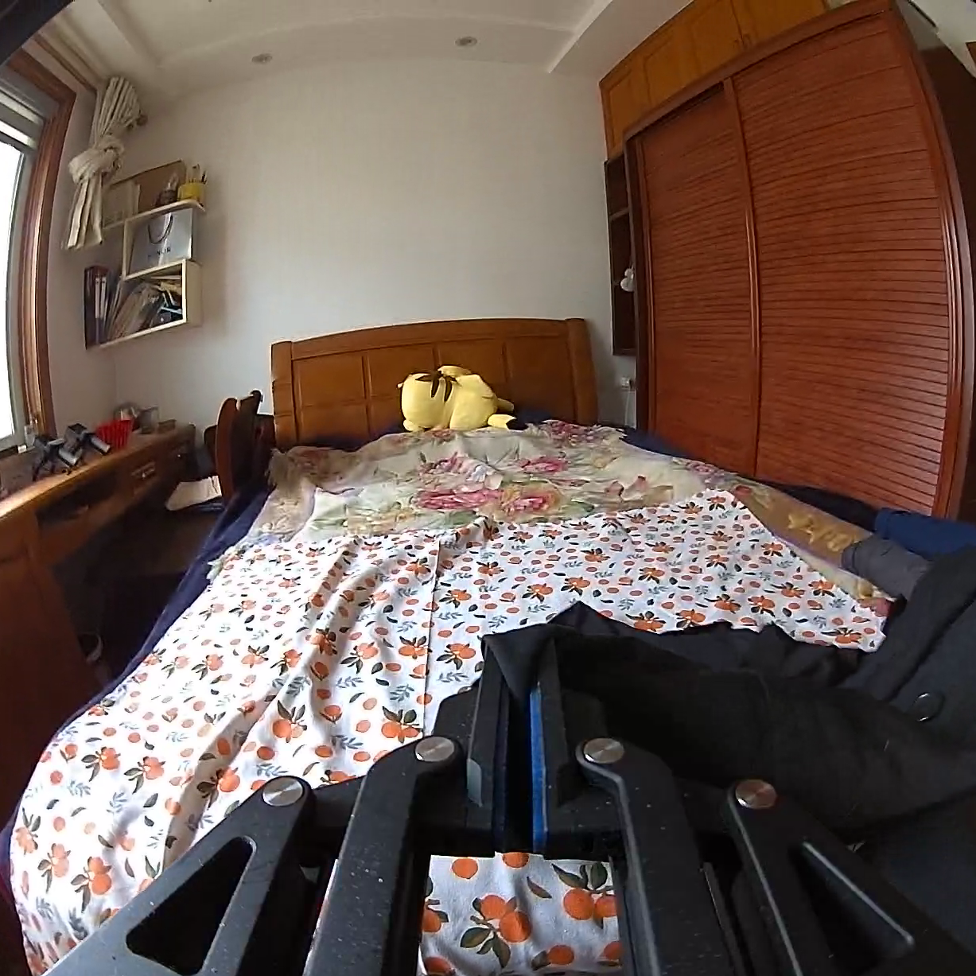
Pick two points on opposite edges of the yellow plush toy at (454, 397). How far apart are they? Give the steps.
Actual span ≈ 36.4 cm
Opposite edges: (402, 401), (495, 395)
Apparent span = √((495 - 402)² + (401 - 395)²) = 93 px
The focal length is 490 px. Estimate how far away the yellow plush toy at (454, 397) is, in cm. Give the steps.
Depth = focal length × actual span / apparent span = 490 × 36.4 / 93 = 191.8 cm
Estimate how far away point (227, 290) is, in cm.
168.7
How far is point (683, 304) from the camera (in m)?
1.599
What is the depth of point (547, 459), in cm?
167.0
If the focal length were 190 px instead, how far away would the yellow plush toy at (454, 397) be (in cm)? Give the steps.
Depth = focal length × actual span / apparent span = 190 × 36.4 / 93 = 74.4 cm
